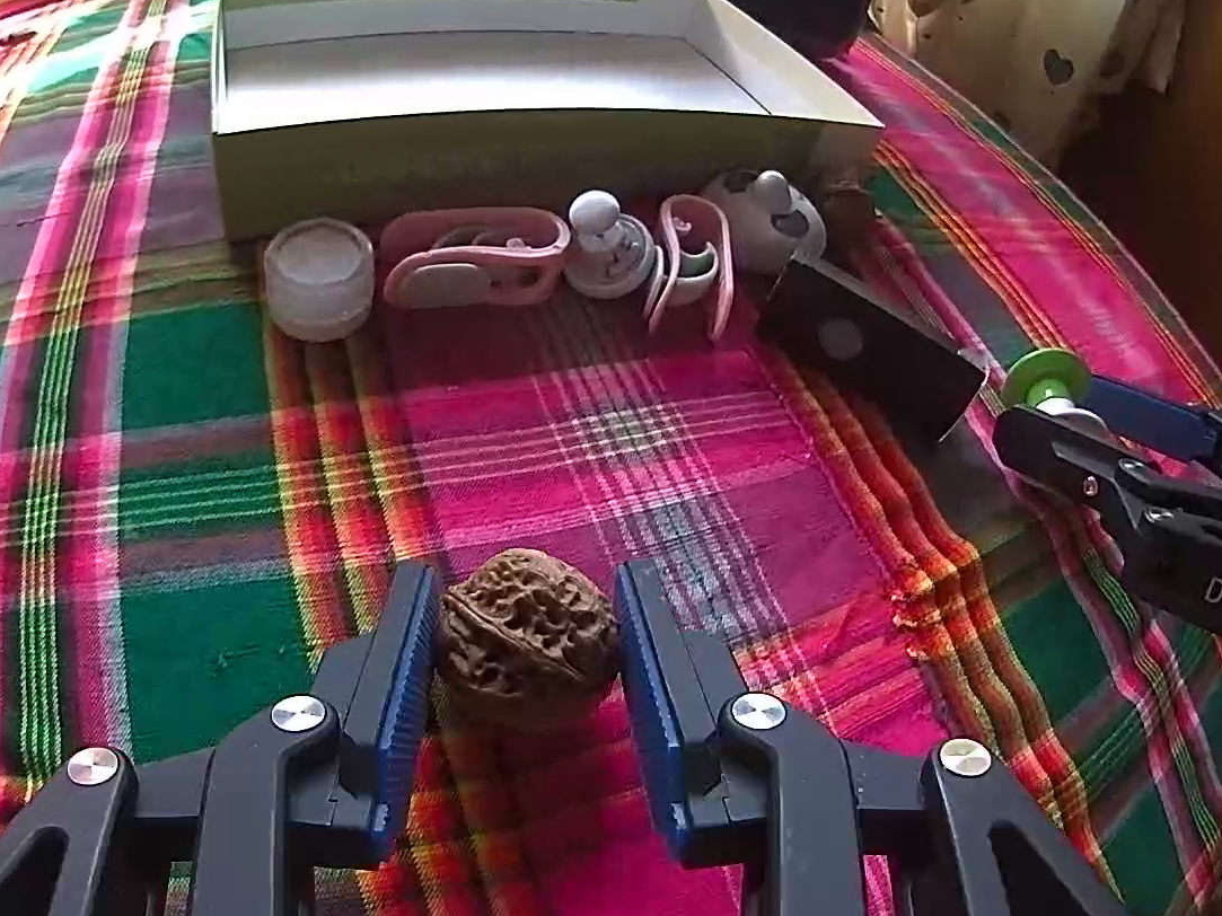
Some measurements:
In which direction, right or left, would the white jar travel across the frame if it were taken away from the middle?
(A) right
(B) left
(B)

Which way would a fan aimed from the white knob toy at the white jar push the air, right or left as seen by the camera?
(A) right
(B) left
(B)

Consider two claims. First: the white knob toy is farther from the lens than the brown walnut. Second: the brown walnut is farther from the lens than the white knob toy. Which one is wrong, the first claim or the second claim?
(A) the first claim
(B) the second claim
(B)

Towing the brown walnut and the white jar away from the lens together, is the white jar the trailing one?
(A) no
(B) yes
(A)

If this photo were turned upside down, which would then appear higher in it: the brown walnut or the white jar?
(A) the brown walnut
(B) the white jar
(A)

